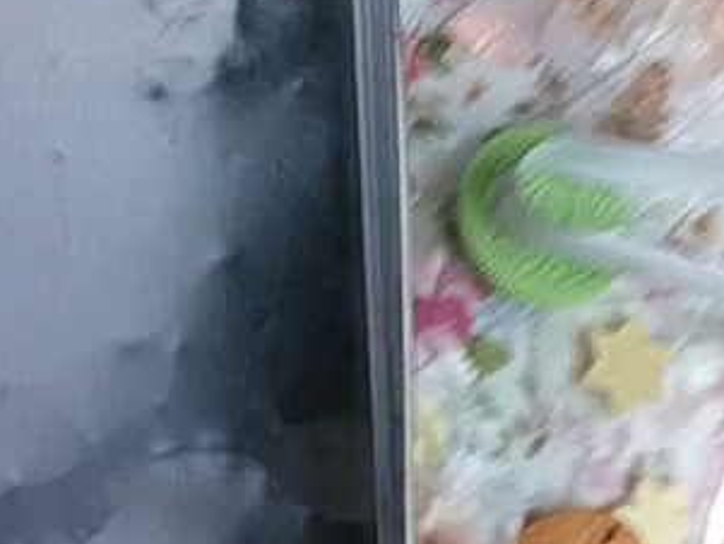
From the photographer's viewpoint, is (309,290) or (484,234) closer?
(309,290)

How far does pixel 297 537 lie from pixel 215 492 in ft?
0.035

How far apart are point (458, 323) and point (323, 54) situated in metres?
0.111

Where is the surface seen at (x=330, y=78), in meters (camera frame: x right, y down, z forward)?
(-0.003, -0.021, 0.088)

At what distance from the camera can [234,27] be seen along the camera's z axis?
0.089 meters

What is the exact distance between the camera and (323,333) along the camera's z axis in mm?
87

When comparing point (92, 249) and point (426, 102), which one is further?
point (426, 102)

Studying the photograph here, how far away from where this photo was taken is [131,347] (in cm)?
9.1

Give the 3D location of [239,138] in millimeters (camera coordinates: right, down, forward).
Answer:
(-13, -15, 89)

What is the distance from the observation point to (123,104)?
3.58 inches

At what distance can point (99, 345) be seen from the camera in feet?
0.299

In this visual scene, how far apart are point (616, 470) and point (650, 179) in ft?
0.237

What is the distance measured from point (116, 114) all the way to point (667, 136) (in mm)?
149

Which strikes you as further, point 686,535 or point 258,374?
point 686,535

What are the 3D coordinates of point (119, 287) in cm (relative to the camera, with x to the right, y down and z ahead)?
(-2.7, 0.1, 9.1)

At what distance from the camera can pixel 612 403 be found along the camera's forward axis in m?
0.190

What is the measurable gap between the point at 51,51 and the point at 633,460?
6.26 inches

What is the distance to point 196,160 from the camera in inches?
3.53

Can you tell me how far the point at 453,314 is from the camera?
7.48 inches

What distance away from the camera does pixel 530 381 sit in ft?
0.626

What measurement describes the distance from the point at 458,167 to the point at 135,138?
114 millimetres
